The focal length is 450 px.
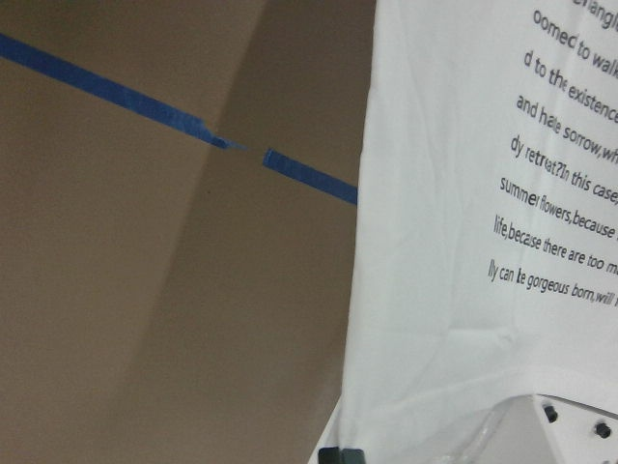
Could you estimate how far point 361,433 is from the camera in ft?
0.664

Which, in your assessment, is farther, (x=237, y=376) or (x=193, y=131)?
(x=237, y=376)

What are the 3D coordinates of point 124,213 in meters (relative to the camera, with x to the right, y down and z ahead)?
(-0.102, -0.012, 0.248)

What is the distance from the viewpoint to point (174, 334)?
27.4cm

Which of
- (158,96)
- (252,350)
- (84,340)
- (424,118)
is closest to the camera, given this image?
(424,118)

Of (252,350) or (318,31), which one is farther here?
(252,350)

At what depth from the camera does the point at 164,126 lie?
24.2 centimetres

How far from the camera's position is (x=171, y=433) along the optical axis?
0.291 m

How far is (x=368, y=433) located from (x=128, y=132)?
0.632 ft

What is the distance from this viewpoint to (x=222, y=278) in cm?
27.2

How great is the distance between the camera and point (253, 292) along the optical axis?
0.917ft

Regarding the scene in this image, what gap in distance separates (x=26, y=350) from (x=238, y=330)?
0.396 feet

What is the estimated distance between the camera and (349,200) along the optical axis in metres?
0.280

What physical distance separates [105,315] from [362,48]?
0.215m

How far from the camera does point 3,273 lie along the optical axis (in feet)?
0.792

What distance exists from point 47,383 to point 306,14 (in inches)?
10.20

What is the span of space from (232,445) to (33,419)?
0.404ft

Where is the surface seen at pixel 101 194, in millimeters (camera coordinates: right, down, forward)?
(-112, -22, 242)

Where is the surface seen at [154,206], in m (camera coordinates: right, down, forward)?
(-0.087, -0.016, 0.250)

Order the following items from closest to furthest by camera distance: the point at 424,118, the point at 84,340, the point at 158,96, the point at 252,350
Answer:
1. the point at 424,118
2. the point at 158,96
3. the point at 84,340
4. the point at 252,350

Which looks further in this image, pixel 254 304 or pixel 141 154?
pixel 254 304

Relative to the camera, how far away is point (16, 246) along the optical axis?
240mm

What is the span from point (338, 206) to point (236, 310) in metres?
0.091
